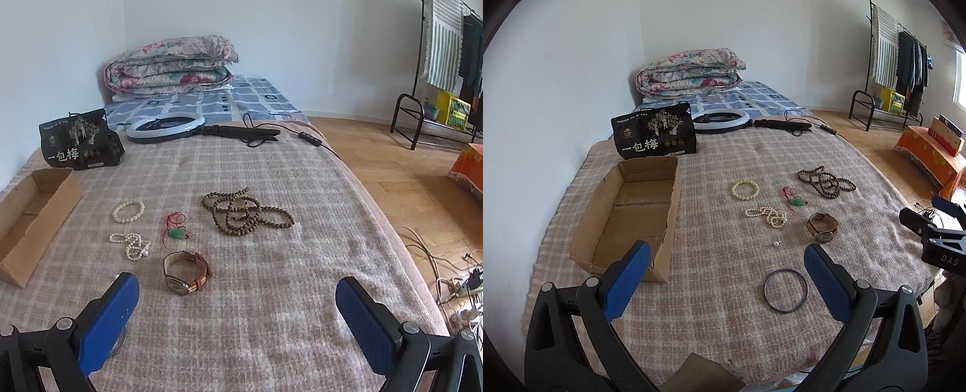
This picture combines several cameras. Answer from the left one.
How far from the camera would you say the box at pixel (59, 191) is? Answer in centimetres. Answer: I'd estimate 34.3 cm.
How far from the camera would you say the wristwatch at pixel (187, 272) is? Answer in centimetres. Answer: I'd estimate 29.6 cm.
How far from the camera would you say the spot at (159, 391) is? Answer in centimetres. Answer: I'd estimate 16.7 cm.
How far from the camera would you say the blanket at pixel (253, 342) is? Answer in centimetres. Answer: I'd estimate 22.0 cm.
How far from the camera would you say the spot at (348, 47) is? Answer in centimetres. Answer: I'd estimate 147.9 cm.
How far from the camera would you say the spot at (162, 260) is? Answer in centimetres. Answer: I'd estimate 31.0 cm.
